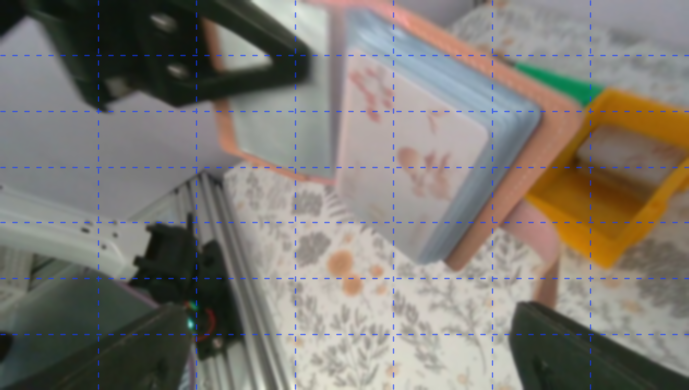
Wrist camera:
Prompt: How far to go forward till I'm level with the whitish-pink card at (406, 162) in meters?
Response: 0.048 m

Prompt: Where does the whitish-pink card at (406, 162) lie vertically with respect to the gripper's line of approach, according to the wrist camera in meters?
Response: up 0.029 m

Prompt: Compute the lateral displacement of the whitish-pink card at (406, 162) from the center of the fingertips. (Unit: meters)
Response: right 0.019 m

